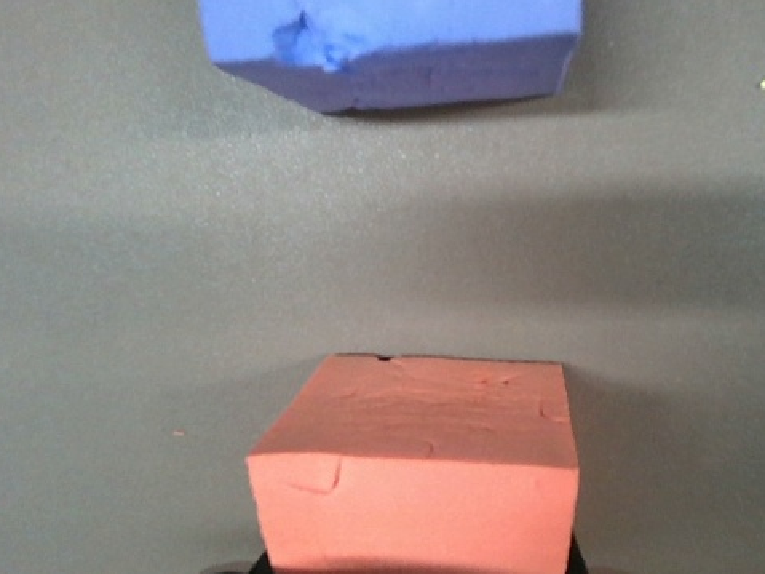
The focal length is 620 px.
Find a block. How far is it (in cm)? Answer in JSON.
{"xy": [340, 21], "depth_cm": 9.9}
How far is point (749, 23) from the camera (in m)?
0.147
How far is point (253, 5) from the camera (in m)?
0.098
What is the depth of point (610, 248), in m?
0.159
